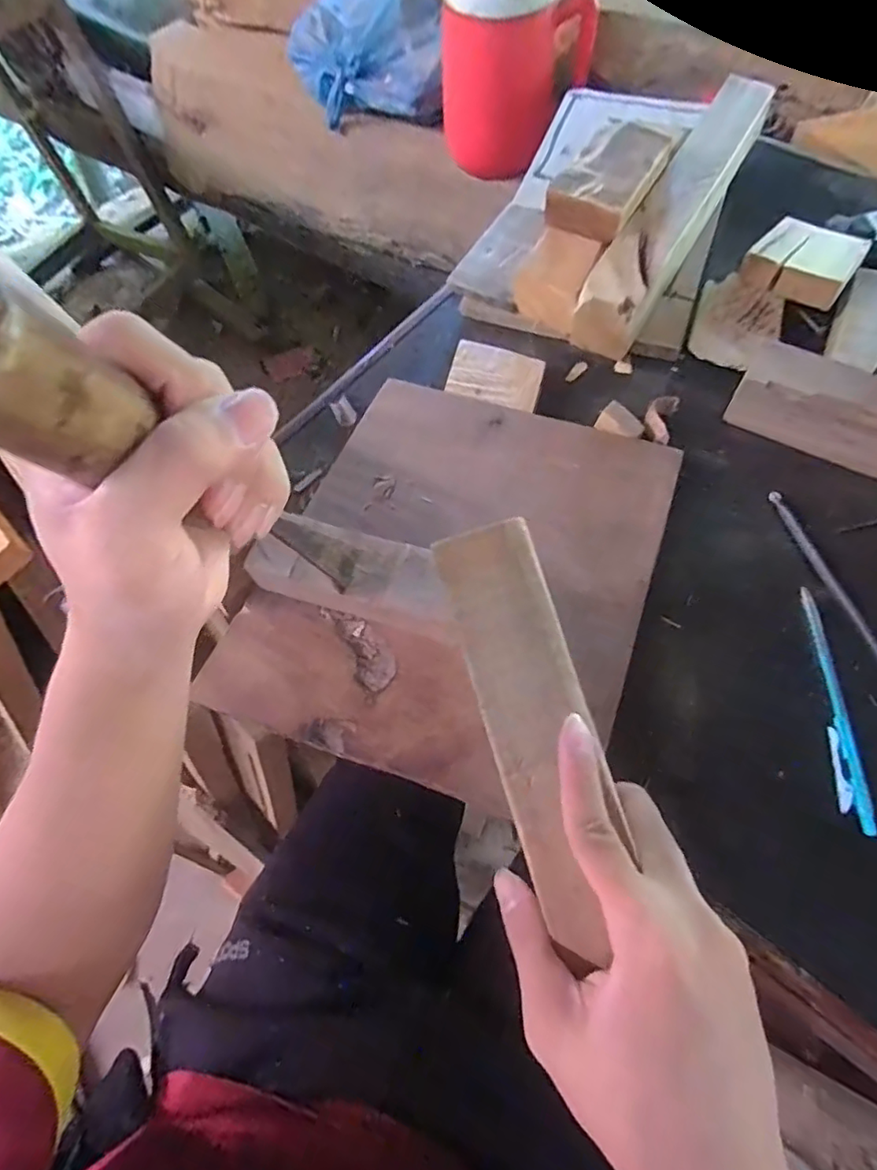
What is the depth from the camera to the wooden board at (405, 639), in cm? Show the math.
Edges: (248, 552), (623, 690)
Actual size across the view ≈ 24.9 cm
Apparent size = √((623 - 248)² + (690 - 552)²) = 400 px
Focal length ≈ 590 px
Distance = focal length × actual size / apparent size = 590 × 24.9 / 400 = 36.7 cm
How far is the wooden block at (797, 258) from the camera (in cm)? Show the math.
Edges: (750, 248), (852, 278)
Actual size across the view ≈ 8.1 cm
Apparent size = √((852 - 750)² + (278 - 248)²) = 106 px
Distance = focal length × actual size / apparent size = 590 × 8.1 / 106 = 45.1 cm
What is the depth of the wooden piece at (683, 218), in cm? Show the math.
Edges: (756, 81), (584, 350)
Actual size across the view ≈ 25.8 cm
Apparent size = √((756 - 584)² + (350 - 81)²) = 319 px
Distance = focal length × actual size / apparent size = 590 × 25.8 / 319 = 47.7 cm
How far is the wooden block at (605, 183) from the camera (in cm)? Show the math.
Edges: (645, 125), (567, 232)
Actual size across the view ≈ 10.0 cm
Apparent size = √((645 - 567)² + (232 - 125)²) = 132 px
Distance = focal length × actual size / apparent size = 590 × 10.0 / 132 = 44.7 cm
